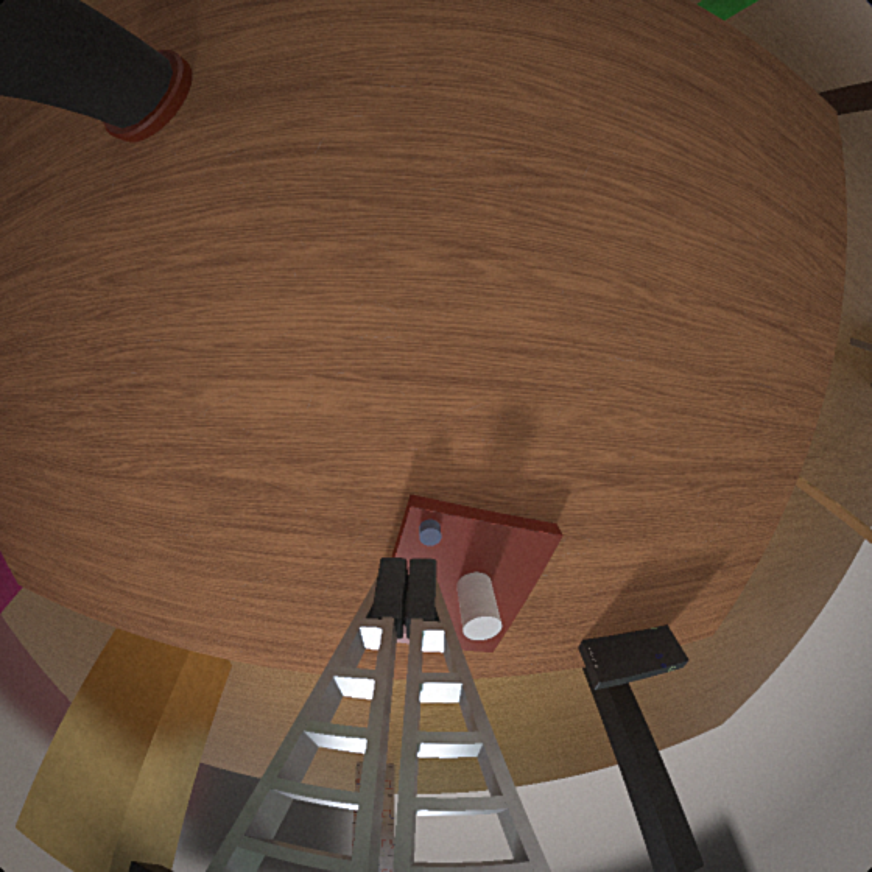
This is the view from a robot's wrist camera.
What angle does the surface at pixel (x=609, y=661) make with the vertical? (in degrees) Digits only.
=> 0
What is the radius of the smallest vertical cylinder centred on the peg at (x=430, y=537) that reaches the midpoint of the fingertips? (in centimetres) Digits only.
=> 10.4
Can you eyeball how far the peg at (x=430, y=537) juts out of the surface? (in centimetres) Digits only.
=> 1.3
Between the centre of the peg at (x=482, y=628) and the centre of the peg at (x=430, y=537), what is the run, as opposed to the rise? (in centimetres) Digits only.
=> 8.2
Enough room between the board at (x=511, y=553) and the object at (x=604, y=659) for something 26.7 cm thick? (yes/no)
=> no
